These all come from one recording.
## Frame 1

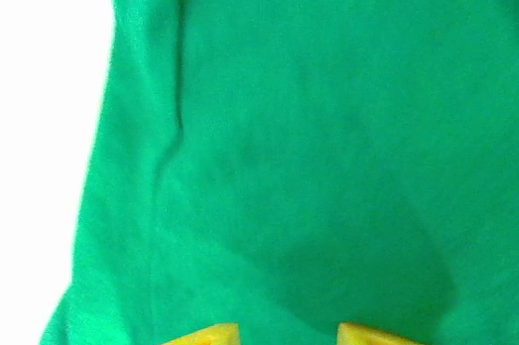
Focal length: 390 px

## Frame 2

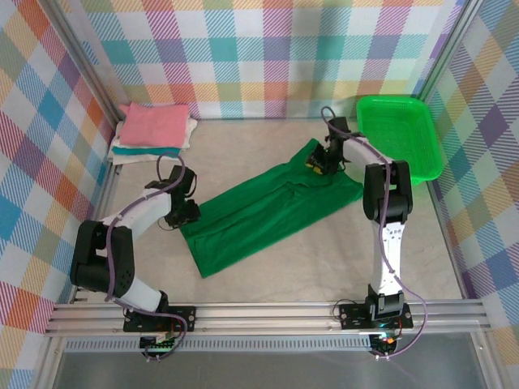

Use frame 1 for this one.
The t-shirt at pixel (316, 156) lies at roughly nine centimetres from the camera.
